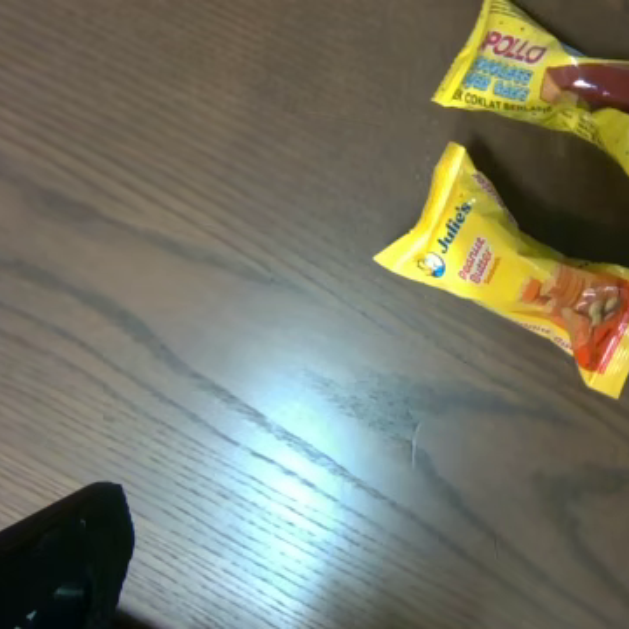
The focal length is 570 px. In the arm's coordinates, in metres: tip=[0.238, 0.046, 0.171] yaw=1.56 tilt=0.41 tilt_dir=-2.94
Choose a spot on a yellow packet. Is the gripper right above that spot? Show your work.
Yellow packet: at (586, 304)
Spot straight below the gripper: (418, 366)
Gap right in the image ≈ 0.070 m
Gap up in the image ≈ 0.033 m
Image right, in the arm's axes = (cos(yaw), sin(yaw)) = (cos(1.56), sin(1.56)) = (0.011, 1.000)
Image up, in the arm's axes = (-sin(yaw), cos(yaw)) = (-1.000, 0.011)
Move = gap right · image right + gap up · image up = 0.070 · (0.011, 1.000) + 0.033 · (-1.000, 0.011) = (-0.032, 0.070) m
Target = tip + move = (0.238, 0.046) + (-0.032, 0.070) = (0.206, 0.116) m
Distance to move = √((-0.032)² + 0.070²) = 0.077 m
Lined up (within 0.02 m)? 0.077 ≥ 0.02, so no
